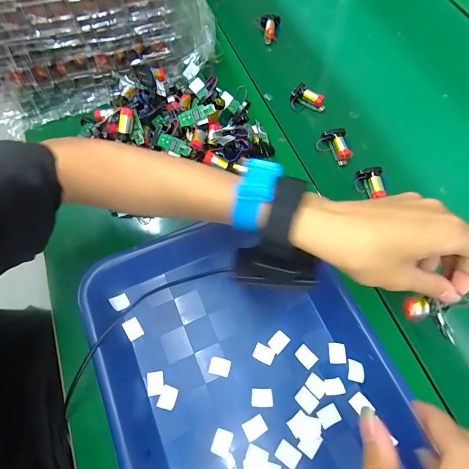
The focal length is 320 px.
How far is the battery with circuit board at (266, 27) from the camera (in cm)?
54.9
